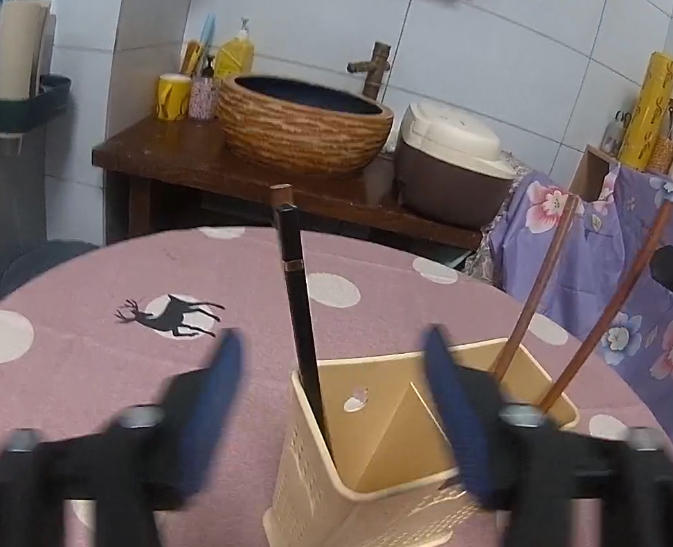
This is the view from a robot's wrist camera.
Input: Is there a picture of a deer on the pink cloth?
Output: Yes, there is a dark deer on the pink cloth.
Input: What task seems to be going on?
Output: Putting chopsticks into a holder or taking them out.
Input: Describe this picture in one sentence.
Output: A gripper reaches over a cream plastic holder with chopsticks in it, on a table with a pink spotted cloth, with a brown basin and a lidded appliance on a wooden counter behind.
Input: What is the distance between the camera and the rice cooker at (453, 163)? Measure in cm. A rough figure will do.
Output: ~71 cm
